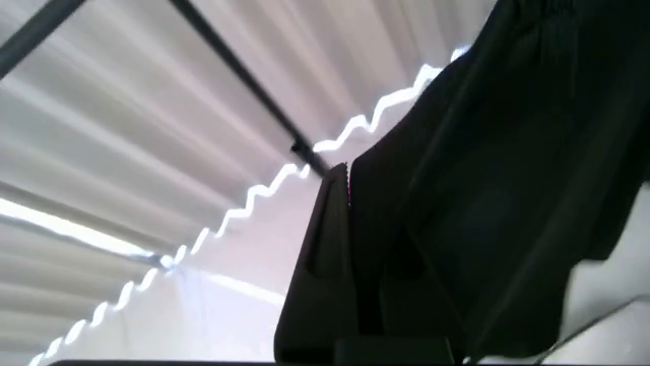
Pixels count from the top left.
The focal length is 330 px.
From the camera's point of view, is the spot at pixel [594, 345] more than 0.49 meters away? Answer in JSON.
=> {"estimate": true}
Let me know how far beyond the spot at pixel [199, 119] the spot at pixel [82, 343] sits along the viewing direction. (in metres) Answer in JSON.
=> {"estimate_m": 0.56}
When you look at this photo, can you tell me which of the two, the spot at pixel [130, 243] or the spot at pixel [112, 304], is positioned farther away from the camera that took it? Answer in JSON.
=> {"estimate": "spot at pixel [112, 304]"}
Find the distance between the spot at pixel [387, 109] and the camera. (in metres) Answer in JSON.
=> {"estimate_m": 1.41}
